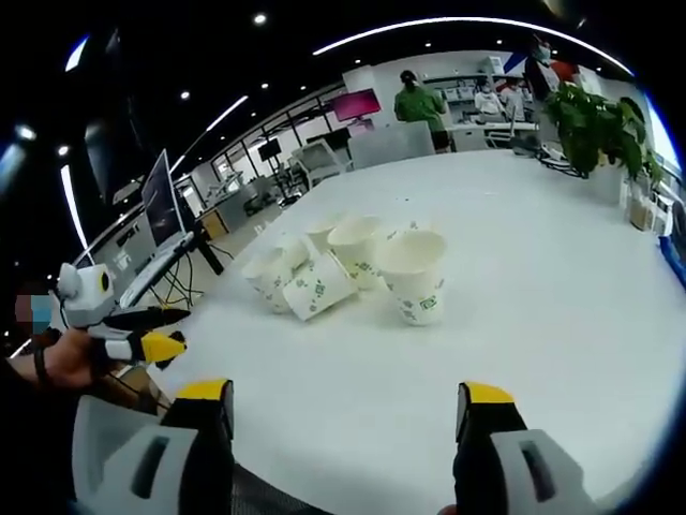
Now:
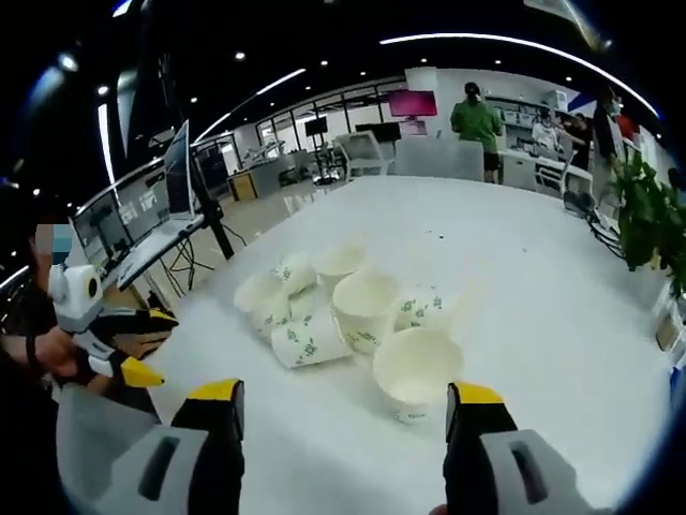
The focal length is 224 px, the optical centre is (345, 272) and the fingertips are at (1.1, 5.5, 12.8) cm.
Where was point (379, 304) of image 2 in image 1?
[368, 234]
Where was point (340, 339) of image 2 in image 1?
[344, 273]
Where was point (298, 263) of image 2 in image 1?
[291, 242]
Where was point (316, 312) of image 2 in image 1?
[317, 261]
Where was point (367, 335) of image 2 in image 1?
[364, 265]
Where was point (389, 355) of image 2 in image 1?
[392, 254]
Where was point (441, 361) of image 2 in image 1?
[434, 248]
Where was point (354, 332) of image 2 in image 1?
[352, 265]
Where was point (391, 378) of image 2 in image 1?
[398, 272]
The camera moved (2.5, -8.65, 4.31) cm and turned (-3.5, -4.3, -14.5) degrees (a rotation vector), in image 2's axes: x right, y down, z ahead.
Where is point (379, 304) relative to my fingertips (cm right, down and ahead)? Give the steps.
In image 1: (368, 234)
Lens distortion: small
Corrected for the turn = (368, 234) rotated by (3.5, 4.3, 14.5) degrees = (396, 229)
Shift in y = 229 - 304 = -75 px
Pixels from centre = 229 - 272 = -43 px
Depth = (focal length * move down - pixels from centre * move ahead) / shift = (224 * (-8.65) - (-43) * 4.31) / (-75) = (-1937.6 - (-185.33)) / (-75) = -1752.27 / (-75) = 23.4 cm
Right of the camera = (x - centre x) * depth / focal length = (379 - 345) * 23.4 / 224 = 3.6 cm
Down from the camera = (y - centre y) * depth / focal length = (304 - 272) * 23.4 / 224 = 3.3 cm
From the fingertips = (right, down, depth) - fingertips = (3.6, 3.3, 23.4) - (1.1, 5.5, 12.8) = (2.5, -2.2, 10.6) cm
Would closing now pinch that exact spot? no
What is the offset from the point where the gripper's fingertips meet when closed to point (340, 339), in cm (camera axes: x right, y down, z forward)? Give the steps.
In image 1: (344, 273)
Lens distortion: small
Corrected for the turn = (344, 273) rotated by (3.5, 4.3, 14.5) degrees = (362, 261)
Shift in y = 261 - 339 = -78 px
Pixels from centre = 261 - 272 = -11 px
Depth = (focal length * move down - pixels from centre * move ahead) / shift = (224 * (-8.65) - (-11) * 4.31) / (-78) = (-1937.6 - (-47.41)) / (-78) = -1890.19 / (-78) = 24.2 cm
Right of the camera ~ -0.6 cm
Down from the camera ~ 7.5 cm
From the fingertips = (right, down, depth) - fingertips = (-0.6, 7.5, 24.2) - (1.1, 5.5, 12.8) = (-1.7, 2.0, 11.4) cm
Would closing now pinch that exact spot? no
